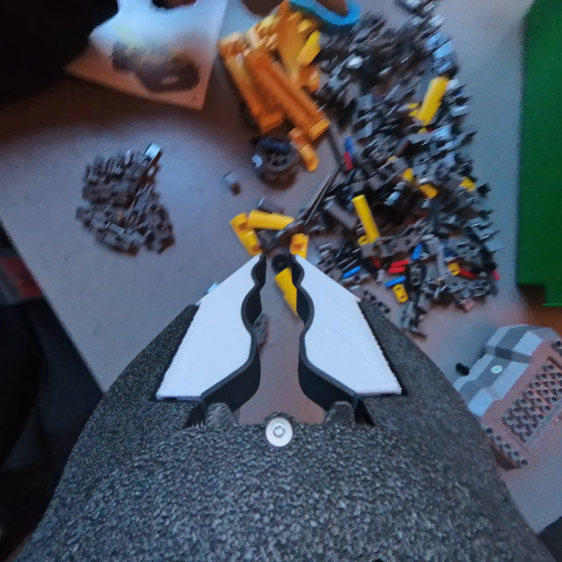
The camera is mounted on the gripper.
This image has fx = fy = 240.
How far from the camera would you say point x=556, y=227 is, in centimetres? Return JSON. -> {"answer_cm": 18.2}
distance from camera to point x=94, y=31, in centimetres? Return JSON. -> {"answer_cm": 21.1}
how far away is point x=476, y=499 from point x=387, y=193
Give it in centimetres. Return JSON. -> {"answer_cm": 19.6}
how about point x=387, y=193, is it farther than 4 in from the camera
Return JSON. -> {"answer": true}
